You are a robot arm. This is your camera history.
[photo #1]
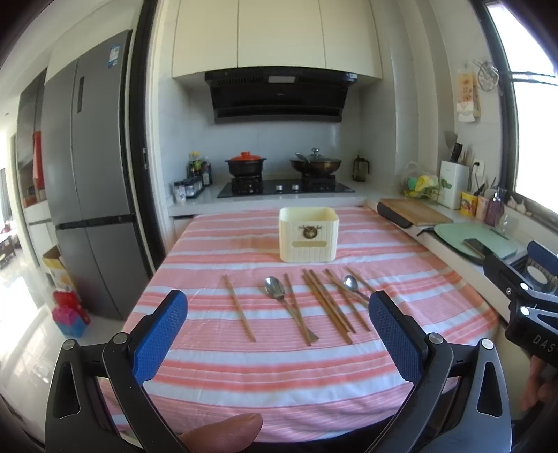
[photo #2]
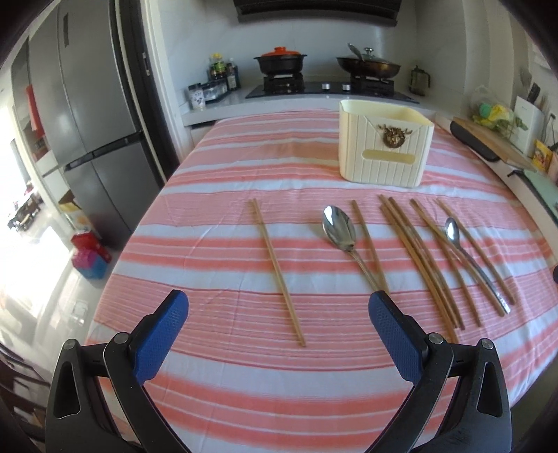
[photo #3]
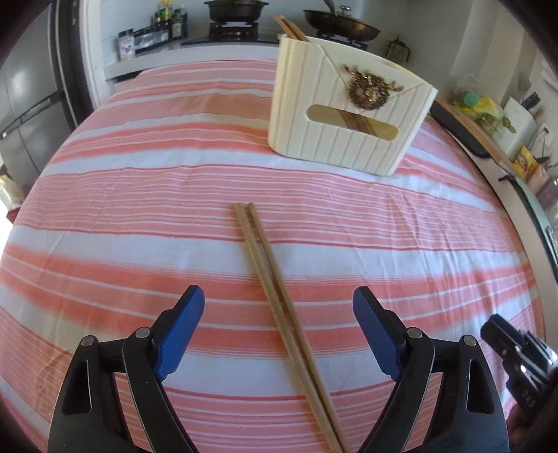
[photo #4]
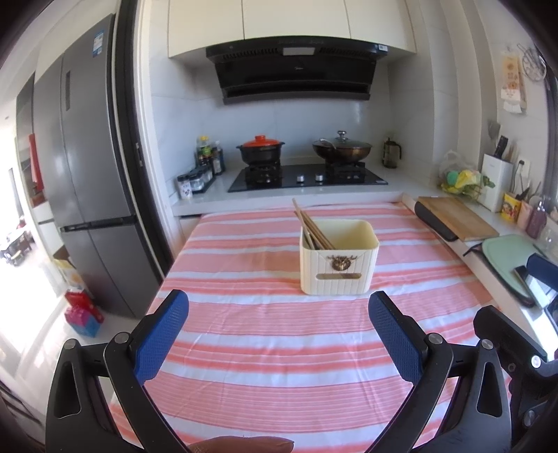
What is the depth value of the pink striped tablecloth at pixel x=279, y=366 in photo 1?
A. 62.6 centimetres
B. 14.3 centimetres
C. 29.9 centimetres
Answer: C
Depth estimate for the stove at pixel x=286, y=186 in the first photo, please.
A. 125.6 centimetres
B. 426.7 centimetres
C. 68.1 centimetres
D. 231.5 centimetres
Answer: A
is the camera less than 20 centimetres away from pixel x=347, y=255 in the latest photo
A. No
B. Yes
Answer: A
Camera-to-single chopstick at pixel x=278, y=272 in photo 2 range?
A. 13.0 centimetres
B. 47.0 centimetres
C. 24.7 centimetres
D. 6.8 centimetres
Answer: C
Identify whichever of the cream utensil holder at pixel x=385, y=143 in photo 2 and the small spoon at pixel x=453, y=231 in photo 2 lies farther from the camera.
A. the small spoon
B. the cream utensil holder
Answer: B
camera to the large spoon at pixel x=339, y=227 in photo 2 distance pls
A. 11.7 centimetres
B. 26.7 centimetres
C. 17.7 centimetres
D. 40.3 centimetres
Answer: B
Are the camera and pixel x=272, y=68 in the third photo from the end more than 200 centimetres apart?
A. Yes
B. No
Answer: B
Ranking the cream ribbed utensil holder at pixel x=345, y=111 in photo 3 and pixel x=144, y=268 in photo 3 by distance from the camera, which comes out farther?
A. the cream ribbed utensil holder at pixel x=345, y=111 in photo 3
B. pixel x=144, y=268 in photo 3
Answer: A
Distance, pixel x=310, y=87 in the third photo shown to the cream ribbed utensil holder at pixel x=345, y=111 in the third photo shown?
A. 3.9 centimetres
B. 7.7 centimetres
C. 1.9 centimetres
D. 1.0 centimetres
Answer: A
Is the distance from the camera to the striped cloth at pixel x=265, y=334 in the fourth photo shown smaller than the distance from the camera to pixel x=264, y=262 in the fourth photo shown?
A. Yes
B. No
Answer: A
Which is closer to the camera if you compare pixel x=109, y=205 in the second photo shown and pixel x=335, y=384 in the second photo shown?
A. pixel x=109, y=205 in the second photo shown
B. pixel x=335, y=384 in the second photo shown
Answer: B
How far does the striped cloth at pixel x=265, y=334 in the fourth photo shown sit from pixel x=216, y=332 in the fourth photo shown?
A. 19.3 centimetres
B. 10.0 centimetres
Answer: B
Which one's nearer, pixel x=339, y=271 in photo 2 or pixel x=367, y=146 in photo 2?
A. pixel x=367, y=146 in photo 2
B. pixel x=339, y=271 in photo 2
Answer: B
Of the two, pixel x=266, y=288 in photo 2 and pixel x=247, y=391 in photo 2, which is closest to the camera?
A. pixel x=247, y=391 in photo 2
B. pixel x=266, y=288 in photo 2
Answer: A
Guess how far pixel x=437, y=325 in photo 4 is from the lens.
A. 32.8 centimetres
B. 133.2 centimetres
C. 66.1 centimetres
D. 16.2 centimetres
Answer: A
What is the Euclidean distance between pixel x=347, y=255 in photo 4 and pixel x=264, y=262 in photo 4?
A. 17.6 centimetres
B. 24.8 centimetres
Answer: B
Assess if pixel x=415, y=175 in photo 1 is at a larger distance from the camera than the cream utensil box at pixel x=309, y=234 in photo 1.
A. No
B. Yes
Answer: B
